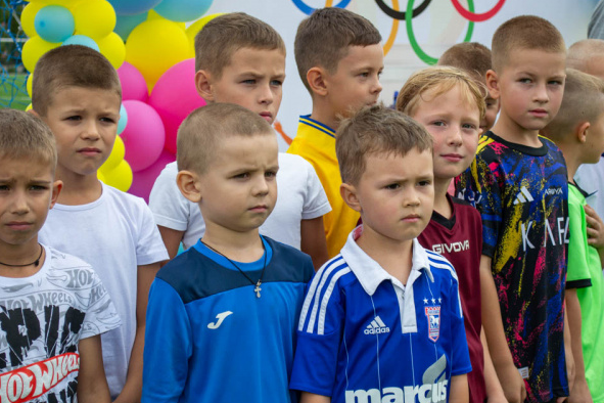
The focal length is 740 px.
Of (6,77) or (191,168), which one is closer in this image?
(191,168)

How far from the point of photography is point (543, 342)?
2.66m

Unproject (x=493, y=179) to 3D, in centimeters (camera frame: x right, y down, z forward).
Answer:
(67, -8, 260)

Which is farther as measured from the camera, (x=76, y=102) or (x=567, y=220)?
(x=567, y=220)

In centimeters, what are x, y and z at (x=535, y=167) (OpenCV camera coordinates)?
(84, -12, 265)

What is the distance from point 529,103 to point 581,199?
52 cm

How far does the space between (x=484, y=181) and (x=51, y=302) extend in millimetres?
1496

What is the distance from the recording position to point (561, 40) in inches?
109

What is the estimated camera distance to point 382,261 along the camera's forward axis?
2.04 meters

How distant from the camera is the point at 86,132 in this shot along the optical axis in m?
2.19

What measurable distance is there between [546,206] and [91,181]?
1.57 meters

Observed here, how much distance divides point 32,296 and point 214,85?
106cm

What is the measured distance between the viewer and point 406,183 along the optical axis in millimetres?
2012

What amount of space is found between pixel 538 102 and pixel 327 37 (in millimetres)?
807

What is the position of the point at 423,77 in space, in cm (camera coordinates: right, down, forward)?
(40, -41, 245)

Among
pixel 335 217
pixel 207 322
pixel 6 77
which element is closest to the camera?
pixel 207 322

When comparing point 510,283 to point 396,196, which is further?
point 510,283

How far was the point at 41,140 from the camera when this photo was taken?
1928 mm

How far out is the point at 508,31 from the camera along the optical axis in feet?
9.33

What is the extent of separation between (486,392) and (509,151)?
2.79ft

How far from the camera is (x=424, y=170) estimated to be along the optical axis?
2.03 m

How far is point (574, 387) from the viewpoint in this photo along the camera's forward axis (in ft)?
9.38

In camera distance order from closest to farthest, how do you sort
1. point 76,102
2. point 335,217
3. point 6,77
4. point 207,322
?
1. point 207,322
2. point 76,102
3. point 335,217
4. point 6,77
